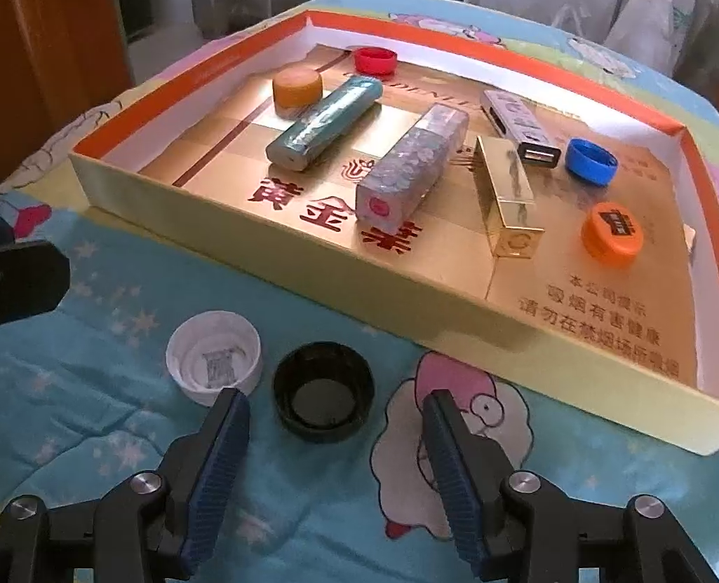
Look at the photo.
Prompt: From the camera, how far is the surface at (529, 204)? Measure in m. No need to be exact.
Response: 0.17m

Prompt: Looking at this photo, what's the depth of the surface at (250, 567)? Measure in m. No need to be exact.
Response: 0.10m

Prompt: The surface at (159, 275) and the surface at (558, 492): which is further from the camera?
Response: the surface at (159, 275)

